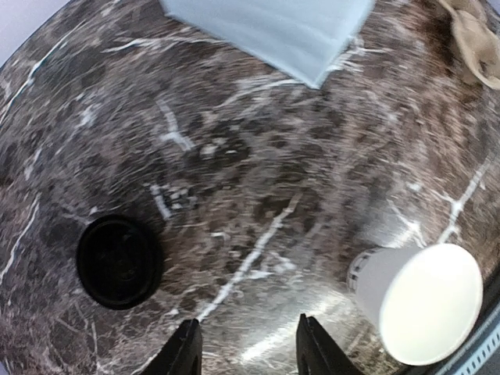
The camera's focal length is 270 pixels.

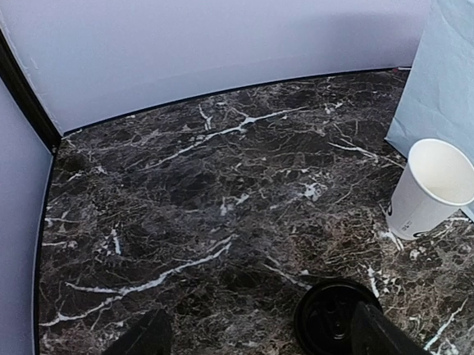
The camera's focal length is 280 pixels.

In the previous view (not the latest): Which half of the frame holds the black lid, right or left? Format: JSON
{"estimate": "left"}

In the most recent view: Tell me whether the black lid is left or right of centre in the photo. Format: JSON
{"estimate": "right"}

